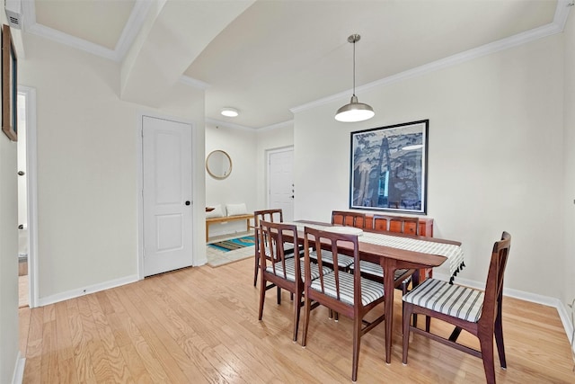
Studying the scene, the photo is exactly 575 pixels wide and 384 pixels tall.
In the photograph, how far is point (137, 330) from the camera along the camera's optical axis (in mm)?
2016

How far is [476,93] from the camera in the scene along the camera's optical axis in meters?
2.74

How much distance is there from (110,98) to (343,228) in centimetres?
292

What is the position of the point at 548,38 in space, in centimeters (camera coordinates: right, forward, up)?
(245, 235, 144)

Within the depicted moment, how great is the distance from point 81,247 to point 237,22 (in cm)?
275

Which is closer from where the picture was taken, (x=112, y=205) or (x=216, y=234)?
(x=112, y=205)

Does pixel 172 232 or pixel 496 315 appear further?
pixel 172 232

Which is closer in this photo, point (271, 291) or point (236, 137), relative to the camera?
point (271, 291)

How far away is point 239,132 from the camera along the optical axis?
6.12 meters

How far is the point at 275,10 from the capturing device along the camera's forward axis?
6.81 feet

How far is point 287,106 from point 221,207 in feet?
8.85

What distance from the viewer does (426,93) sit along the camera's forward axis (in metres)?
3.11

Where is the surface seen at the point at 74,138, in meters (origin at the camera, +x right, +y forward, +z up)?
(-2.19, 2.57, 0.55)

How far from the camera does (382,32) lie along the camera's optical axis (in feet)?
7.89

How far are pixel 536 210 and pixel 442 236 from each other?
87cm

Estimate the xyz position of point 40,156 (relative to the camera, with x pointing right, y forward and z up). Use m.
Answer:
(-2.36, 2.39, 0.33)

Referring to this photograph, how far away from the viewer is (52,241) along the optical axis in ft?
8.10

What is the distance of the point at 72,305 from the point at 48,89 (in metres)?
2.11

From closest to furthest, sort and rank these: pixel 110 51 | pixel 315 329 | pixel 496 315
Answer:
1. pixel 496 315
2. pixel 315 329
3. pixel 110 51

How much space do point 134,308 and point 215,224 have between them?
325cm

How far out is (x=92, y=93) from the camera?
2.69 metres

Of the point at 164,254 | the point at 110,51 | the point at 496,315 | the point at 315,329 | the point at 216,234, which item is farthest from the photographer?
the point at 216,234

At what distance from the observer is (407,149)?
3236 mm
